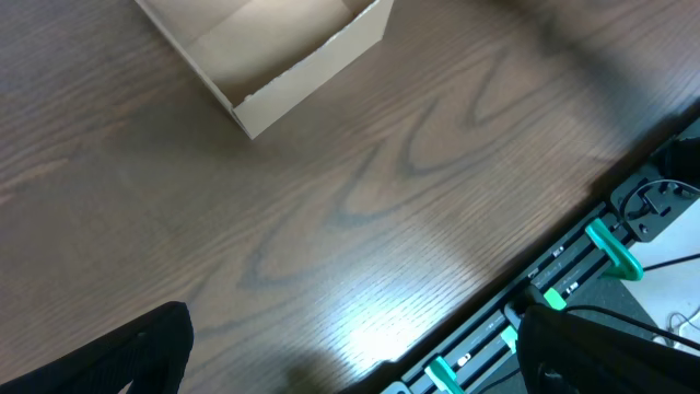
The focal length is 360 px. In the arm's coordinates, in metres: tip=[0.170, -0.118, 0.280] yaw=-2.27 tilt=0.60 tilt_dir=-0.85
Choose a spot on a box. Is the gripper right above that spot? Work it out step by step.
Box: at (264, 48)
Going straight down, the gripper lands at: (324, 264)
Offset right in the image ~ -0.072 m
Offset up in the image ~ 0.241 m
Image right, in the arm's axes = (cos(yaw), sin(yaw)) = (cos(-2.27), sin(-2.27)) = (-0.644, -0.765)
Image up, in the arm's axes = (-sin(yaw), cos(yaw)) = (0.765, -0.644)
Move = offset right * image right + offset up * image up = -0.072 * (-0.644, -0.765) + 0.241 * (0.765, -0.644) = (0.231, -0.100) m
Target = tip + move = (0.170, -0.118) + (0.231, -0.100) = (0.401, -0.218) m
Length of the move = sqrt(0.231**2 + (-0.100)**2) = 0.252 m
Lined up (within 0.02 m)? 0.252 >= 0.02, so no
